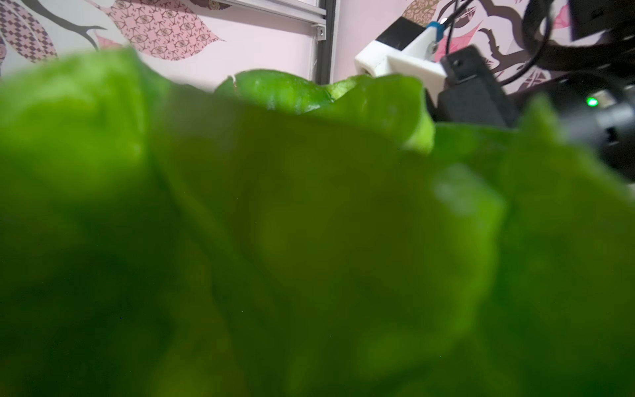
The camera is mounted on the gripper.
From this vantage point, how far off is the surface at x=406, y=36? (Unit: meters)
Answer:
0.150
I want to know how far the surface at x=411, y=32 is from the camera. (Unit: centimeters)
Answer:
15.0
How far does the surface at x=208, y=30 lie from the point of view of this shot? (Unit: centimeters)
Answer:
41.6
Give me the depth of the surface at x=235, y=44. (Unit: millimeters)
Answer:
461
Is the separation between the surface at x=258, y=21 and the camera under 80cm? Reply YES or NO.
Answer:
YES.
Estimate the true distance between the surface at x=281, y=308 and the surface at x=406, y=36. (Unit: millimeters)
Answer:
170
